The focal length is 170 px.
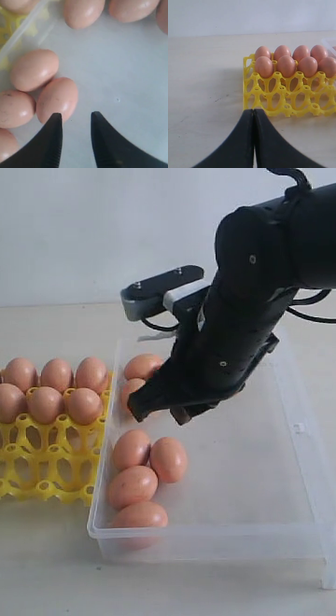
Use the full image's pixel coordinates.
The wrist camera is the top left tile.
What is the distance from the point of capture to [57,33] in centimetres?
22.0

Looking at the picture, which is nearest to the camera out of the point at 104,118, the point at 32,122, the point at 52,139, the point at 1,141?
the point at 52,139

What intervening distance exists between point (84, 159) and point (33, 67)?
0.133 metres

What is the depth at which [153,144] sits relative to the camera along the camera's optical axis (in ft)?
0.746

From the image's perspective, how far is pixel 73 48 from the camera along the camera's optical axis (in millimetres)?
222

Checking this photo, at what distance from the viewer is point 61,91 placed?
0.576 ft

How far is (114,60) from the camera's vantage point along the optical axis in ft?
0.733

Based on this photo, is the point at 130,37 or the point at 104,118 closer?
the point at 104,118

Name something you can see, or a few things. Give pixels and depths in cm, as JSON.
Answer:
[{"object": "brown egg", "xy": [57, 100], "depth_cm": 17.3}]

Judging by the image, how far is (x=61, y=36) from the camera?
0.724 ft

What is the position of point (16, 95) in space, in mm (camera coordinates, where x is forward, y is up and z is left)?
(181, -12, 72)

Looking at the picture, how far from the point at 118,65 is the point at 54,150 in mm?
159

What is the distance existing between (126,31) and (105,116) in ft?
0.367

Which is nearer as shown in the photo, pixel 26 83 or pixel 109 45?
pixel 26 83

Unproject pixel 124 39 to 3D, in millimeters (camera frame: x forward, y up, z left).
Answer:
(224, 57, -52)

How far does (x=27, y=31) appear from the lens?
21.7cm

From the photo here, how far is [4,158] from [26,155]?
0.133m

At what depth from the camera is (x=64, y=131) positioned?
0.732 feet
